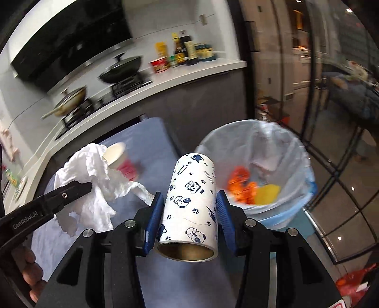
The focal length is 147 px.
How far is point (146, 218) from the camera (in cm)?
8.2
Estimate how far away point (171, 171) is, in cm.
30.8
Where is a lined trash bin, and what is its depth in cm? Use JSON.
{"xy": [294, 151], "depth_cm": 27.0}
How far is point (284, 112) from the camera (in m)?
0.707
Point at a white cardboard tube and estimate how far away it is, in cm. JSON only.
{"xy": [192, 196], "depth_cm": 10.3}
